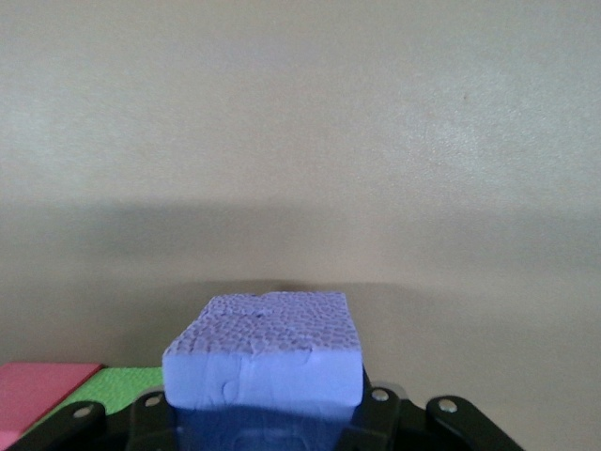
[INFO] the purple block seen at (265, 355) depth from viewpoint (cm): 10.0
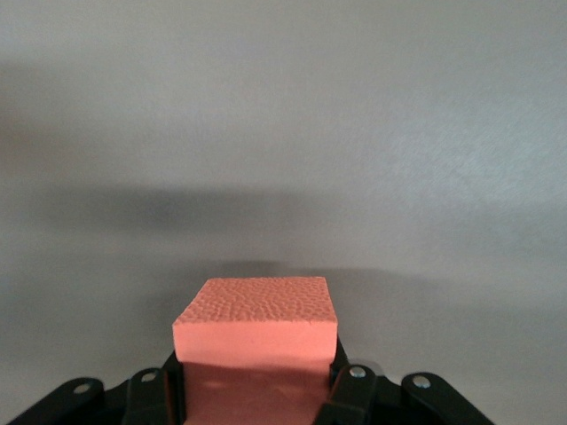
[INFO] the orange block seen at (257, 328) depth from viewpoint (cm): 11.8
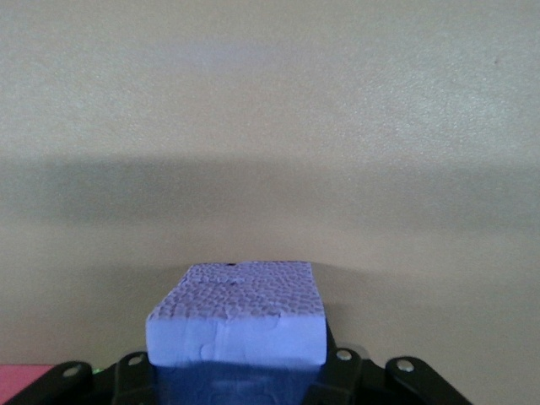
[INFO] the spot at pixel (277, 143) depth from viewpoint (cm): 14.9
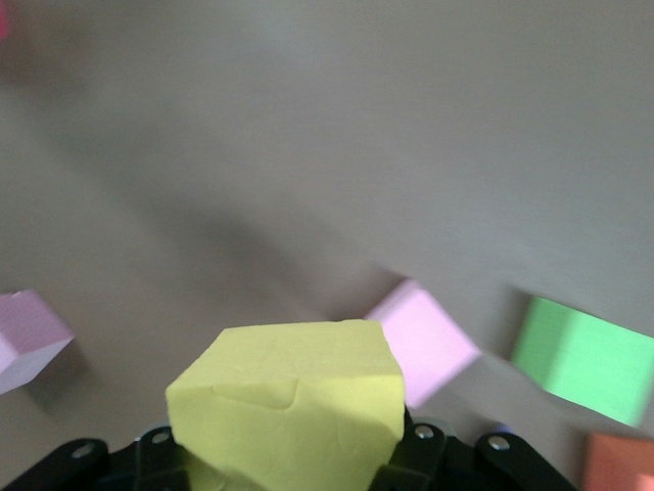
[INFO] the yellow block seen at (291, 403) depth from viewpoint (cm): 10.2
